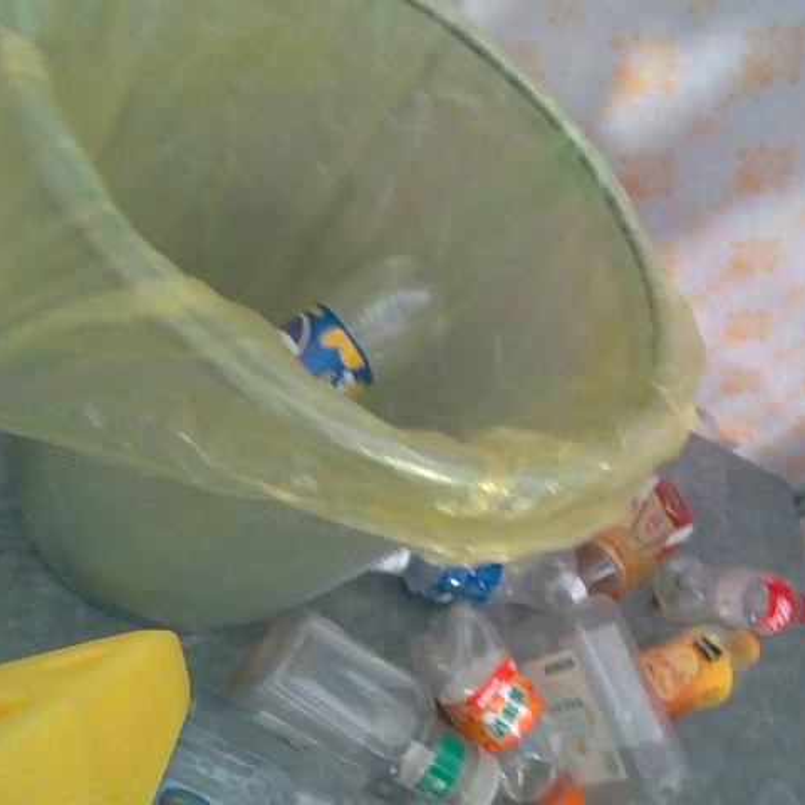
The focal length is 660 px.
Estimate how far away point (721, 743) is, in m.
0.59
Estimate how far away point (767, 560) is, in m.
0.79
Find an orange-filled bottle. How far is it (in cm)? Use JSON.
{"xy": [696, 669], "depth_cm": 53.1}
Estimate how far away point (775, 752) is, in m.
0.63
